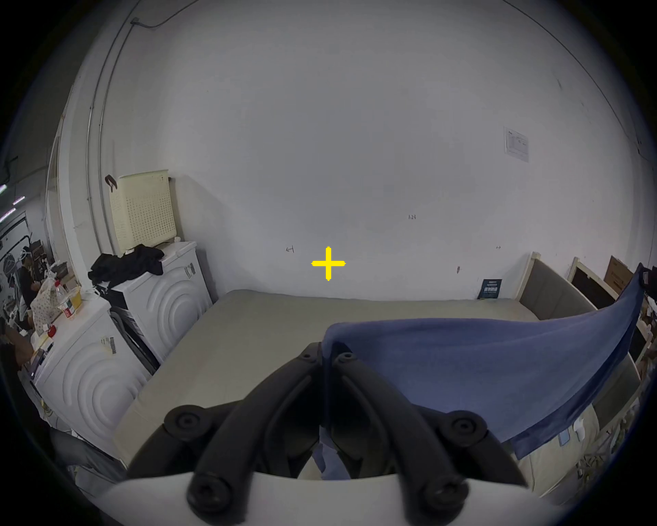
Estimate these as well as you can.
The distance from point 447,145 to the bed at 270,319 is 123 cm.
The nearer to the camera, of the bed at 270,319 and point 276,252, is the bed at 270,319.
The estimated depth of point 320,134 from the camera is 79 cm.
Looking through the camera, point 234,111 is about 76 cm away.
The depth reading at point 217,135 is 82 cm.
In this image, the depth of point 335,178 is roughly 87 cm.
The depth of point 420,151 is 76 cm.
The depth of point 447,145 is 72 cm.
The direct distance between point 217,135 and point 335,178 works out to 74 cm.
